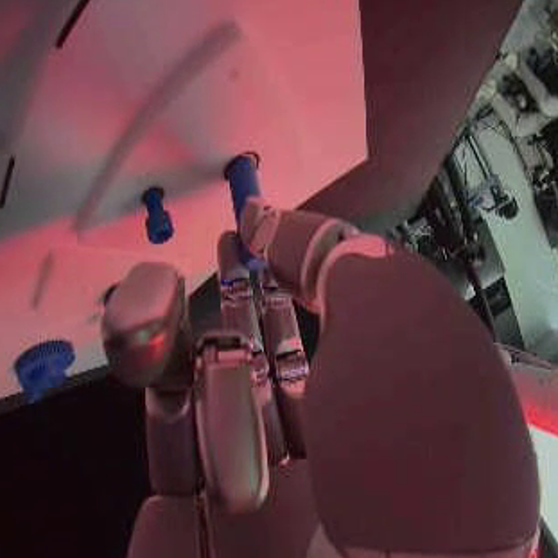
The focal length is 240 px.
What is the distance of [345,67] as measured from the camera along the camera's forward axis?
0.369 feet

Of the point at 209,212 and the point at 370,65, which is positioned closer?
the point at 370,65

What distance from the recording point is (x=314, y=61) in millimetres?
103

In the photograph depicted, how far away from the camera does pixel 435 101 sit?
0.17 m

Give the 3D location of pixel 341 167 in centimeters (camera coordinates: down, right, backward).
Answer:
(-8.3, 5.4, -21.0)

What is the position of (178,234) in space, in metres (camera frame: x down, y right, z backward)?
(-0.025, -0.070, -0.164)

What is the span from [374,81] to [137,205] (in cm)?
14.9

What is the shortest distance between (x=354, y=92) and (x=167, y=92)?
10.8cm

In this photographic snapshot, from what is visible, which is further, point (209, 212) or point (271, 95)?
point (209, 212)

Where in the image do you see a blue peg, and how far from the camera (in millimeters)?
[243,171], 128 millimeters

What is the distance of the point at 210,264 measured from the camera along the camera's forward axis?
24.2 cm

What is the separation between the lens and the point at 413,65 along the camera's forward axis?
12.5cm

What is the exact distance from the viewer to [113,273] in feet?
0.50

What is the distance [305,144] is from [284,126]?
2.9 centimetres

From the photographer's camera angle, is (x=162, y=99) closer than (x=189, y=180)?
Yes

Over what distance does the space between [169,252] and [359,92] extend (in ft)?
0.52

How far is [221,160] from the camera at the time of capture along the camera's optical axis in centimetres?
12.7

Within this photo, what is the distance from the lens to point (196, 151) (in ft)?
0.37
